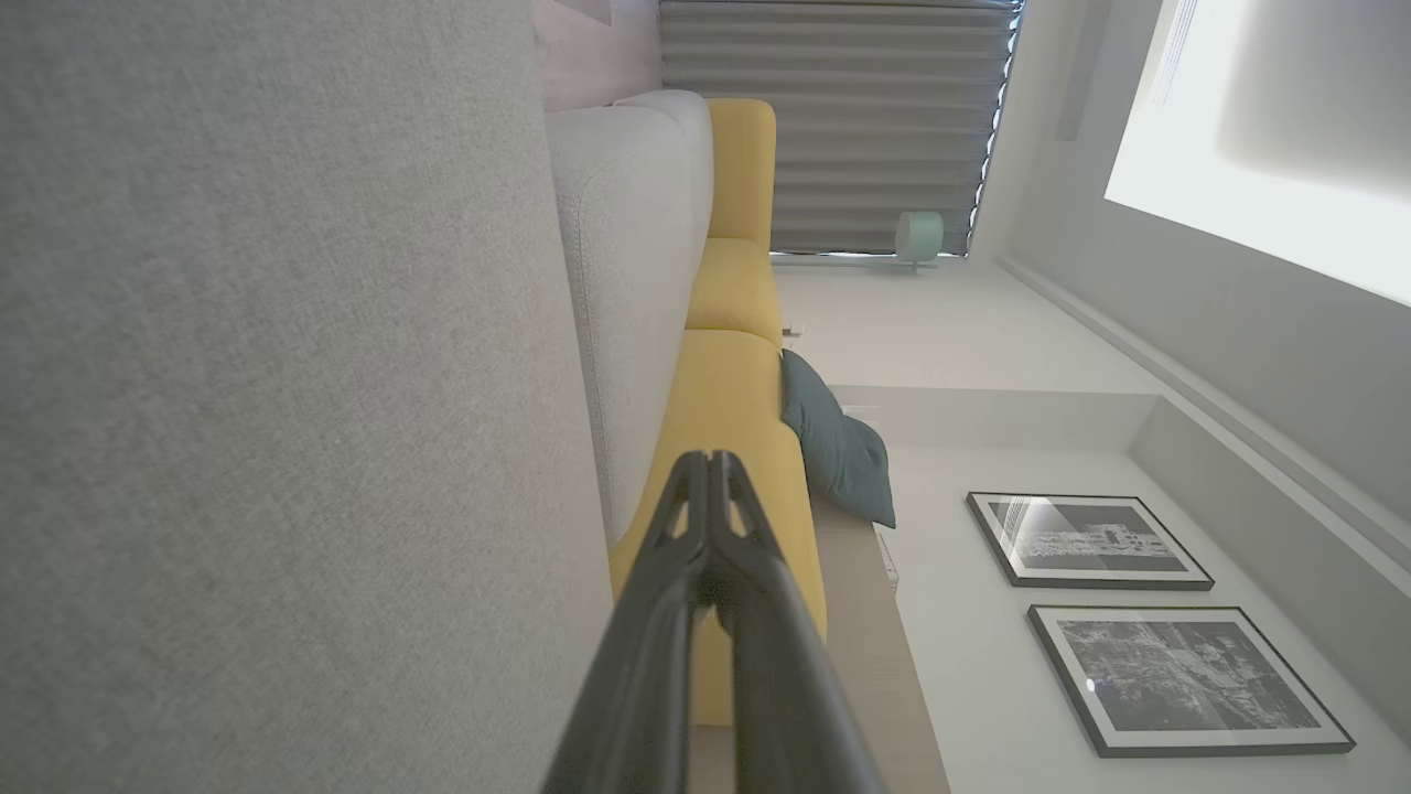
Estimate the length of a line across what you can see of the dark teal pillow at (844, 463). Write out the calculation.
True span ≈ 48.1 cm
Endpoints: (804, 360), (867, 519)
Span in pixels = √((867 − 804)² + (519 − 360)²) = 171 px
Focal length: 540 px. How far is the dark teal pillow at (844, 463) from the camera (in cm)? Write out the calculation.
Distance from the camera = focal length × true span ÷ span in pixels = 540 × 48.1 ÷ 171 = 151.9 cm
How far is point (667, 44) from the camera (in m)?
3.192
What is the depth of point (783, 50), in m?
3.172
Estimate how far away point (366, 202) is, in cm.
17.6
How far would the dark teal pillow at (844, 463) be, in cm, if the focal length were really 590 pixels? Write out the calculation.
Distance from the camera = focal length × true span ÷ span in pixels = 590 × 48.1 ÷ 171 = 166.0 cm
